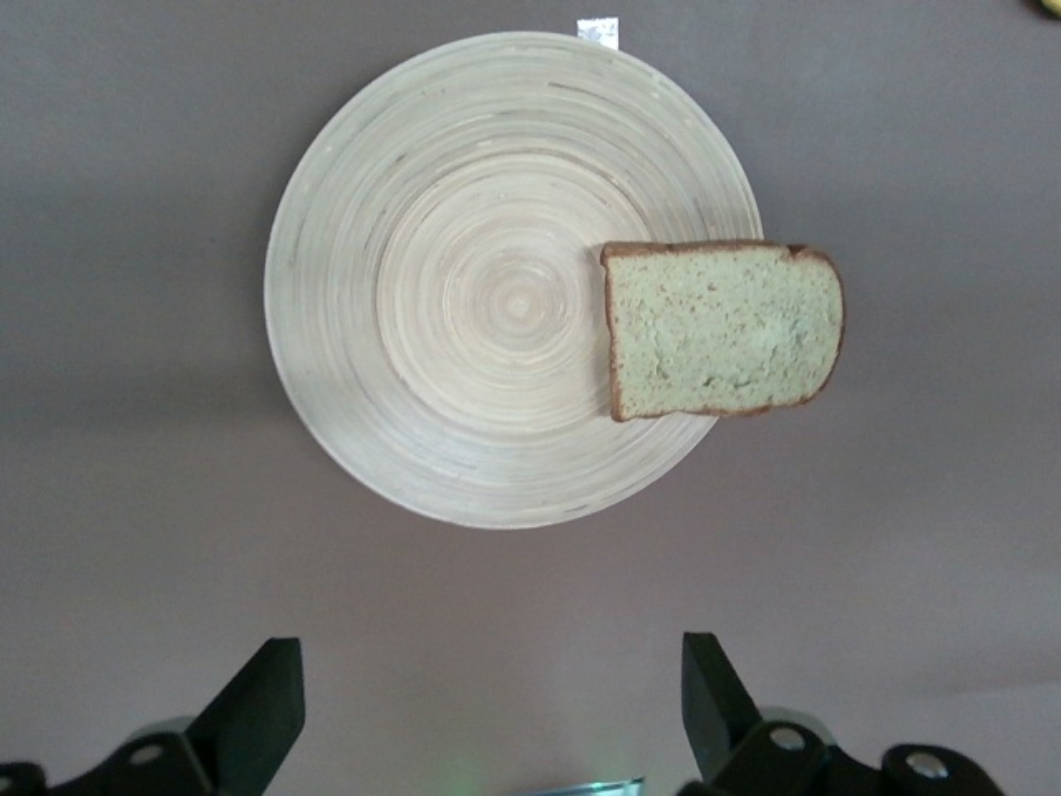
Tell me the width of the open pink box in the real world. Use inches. can't see any open pink box
Locate a round light-wood plate with one point. (431, 299)
Locate the bread and estimate the distance from the camera (inches). (721, 329), 15.6 inches
